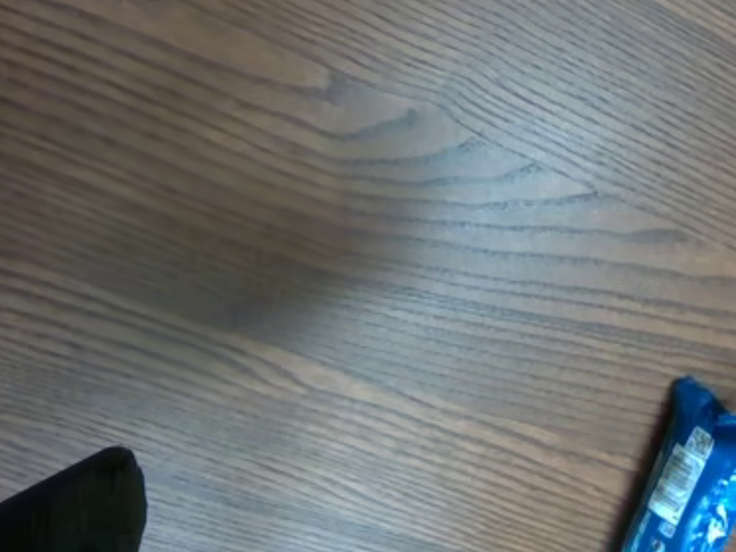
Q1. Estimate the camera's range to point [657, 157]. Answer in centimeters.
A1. 29.1 cm

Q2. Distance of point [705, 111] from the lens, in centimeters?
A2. 28.7 cm

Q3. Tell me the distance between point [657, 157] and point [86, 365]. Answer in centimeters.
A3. 27.6 cm

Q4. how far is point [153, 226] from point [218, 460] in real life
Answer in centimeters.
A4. 11.0 cm

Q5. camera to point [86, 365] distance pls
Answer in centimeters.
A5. 30.1 cm

